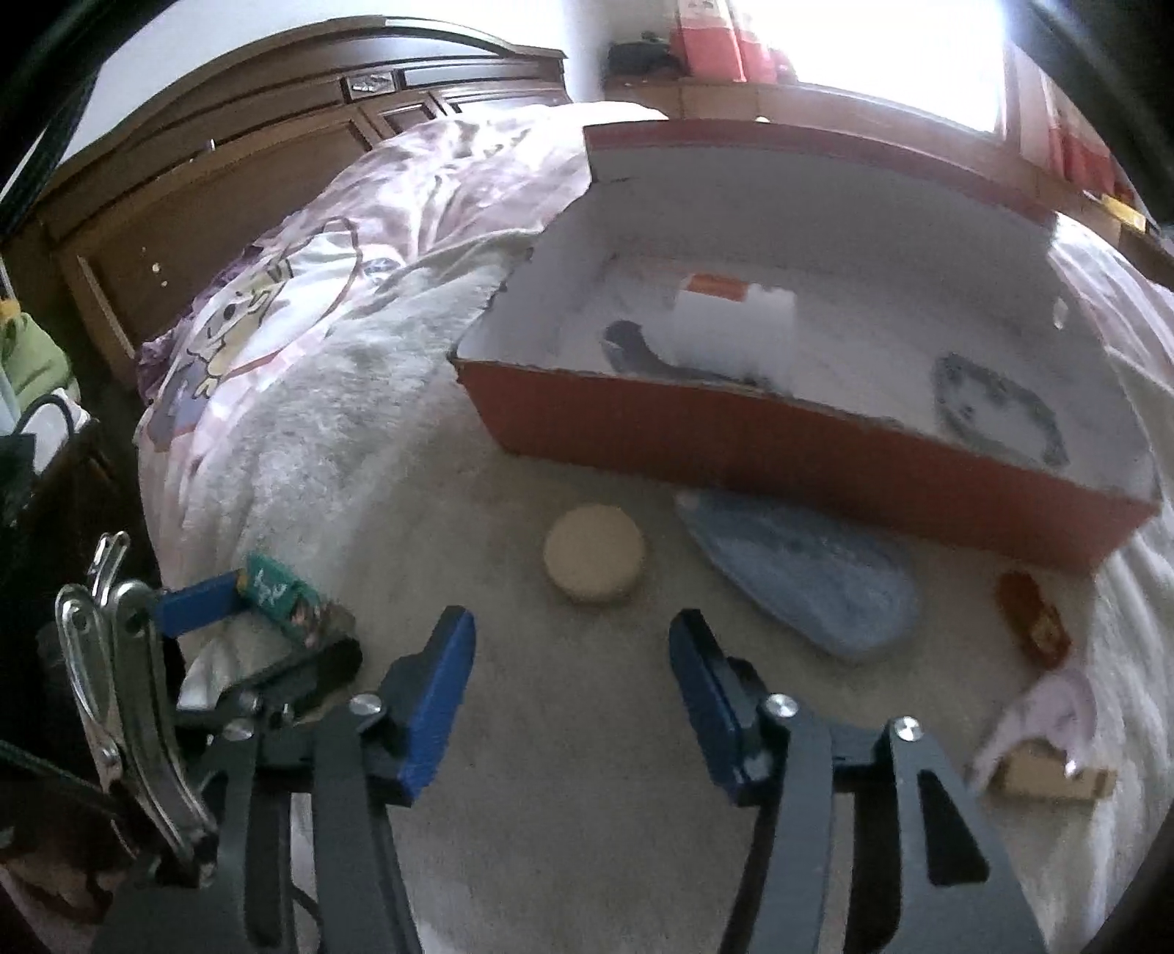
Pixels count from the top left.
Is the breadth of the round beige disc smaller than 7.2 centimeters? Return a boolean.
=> true
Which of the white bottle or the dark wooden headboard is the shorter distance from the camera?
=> the white bottle
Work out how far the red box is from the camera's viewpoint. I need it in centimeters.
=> 12.2 centimeters
